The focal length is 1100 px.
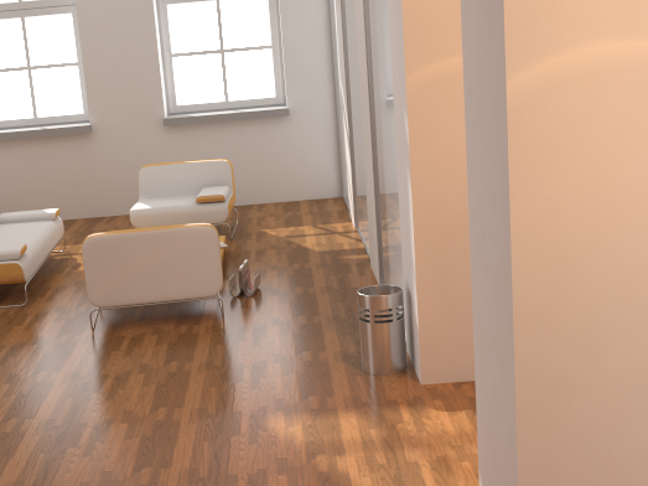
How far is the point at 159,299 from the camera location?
729 cm

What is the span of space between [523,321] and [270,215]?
7.91 meters

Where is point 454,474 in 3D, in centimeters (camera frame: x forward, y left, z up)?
(472, -55, -99)

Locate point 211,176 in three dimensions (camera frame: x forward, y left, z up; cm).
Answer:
(1053, 109, 64)

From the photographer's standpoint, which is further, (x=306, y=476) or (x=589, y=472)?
(x=306, y=476)

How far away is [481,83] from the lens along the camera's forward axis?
3.58m

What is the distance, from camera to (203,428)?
5.42 m

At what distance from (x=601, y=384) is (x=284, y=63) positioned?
28.3 ft

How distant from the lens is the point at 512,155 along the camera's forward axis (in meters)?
3.25

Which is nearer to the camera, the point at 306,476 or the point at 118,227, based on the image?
the point at 306,476

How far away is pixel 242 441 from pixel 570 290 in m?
2.33

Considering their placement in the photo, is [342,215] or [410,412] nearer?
[410,412]

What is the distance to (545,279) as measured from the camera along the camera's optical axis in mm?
3332

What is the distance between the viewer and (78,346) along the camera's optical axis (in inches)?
275

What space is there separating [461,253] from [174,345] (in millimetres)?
2095

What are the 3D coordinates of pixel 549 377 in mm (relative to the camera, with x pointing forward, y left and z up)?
(3395, -685, -411)

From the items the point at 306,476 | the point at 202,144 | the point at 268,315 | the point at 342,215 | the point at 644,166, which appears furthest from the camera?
the point at 202,144

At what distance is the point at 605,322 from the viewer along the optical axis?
11.1ft

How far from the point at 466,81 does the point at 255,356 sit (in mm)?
3091

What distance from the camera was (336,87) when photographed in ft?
38.2

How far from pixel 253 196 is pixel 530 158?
8.73 m

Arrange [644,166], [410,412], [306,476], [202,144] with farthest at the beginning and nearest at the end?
[202,144] → [410,412] → [306,476] → [644,166]

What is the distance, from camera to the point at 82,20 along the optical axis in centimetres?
1140
